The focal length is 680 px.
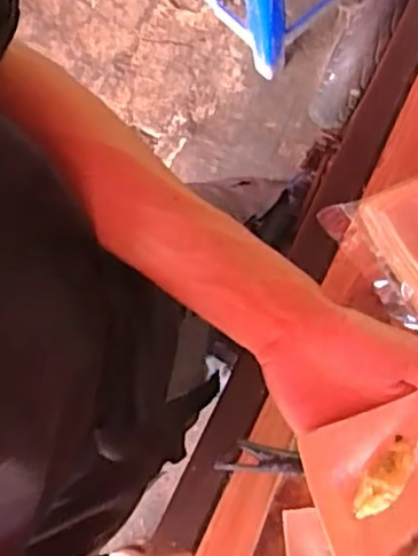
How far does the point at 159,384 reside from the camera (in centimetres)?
48.2

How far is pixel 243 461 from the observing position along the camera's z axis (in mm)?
554

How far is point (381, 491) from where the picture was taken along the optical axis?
41.5 centimetres

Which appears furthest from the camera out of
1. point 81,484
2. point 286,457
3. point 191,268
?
point 286,457

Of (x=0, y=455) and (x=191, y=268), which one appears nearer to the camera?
(x=0, y=455)

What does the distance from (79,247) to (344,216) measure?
261mm

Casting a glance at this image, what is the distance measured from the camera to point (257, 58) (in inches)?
54.94

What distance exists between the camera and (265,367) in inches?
16.78

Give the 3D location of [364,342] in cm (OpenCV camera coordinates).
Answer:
(9.2, 3.8, 40.3)

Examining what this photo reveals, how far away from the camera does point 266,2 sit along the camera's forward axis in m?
1.23

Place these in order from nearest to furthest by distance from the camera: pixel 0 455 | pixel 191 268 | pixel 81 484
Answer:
pixel 0 455 → pixel 191 268 → pixel 81 484

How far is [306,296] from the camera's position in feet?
1.35

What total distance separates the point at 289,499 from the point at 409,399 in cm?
18.1

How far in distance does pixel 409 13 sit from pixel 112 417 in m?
0.46

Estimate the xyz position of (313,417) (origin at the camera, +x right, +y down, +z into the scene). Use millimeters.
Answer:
(64, 83, 423)

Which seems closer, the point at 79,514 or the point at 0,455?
the point at 0,455

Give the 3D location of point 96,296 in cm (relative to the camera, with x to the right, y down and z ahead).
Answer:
(-6.7, 1.0, 42.8)

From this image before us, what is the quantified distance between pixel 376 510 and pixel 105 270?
0.21m

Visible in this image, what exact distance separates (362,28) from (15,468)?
91.8 centimetres

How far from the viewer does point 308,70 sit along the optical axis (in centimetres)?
145.9

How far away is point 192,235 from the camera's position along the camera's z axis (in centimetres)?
40.9

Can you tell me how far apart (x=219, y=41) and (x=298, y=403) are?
1215 millimetres
